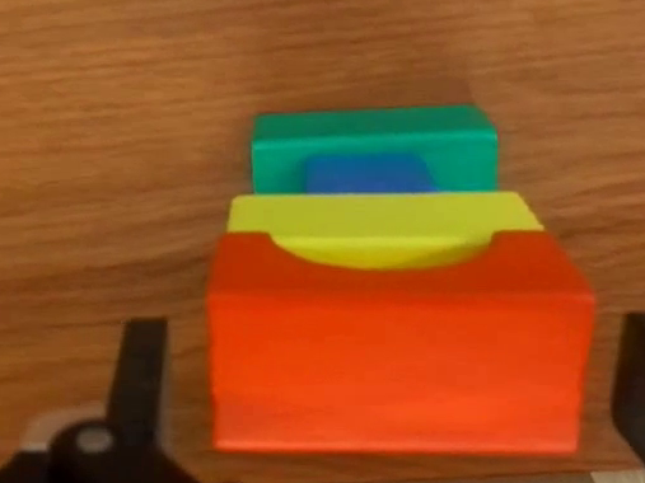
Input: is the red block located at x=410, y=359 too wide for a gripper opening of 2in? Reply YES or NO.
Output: NO.
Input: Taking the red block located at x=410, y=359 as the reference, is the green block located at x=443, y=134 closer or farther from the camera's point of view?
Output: farther
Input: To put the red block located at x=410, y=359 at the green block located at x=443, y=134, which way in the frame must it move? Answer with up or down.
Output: up
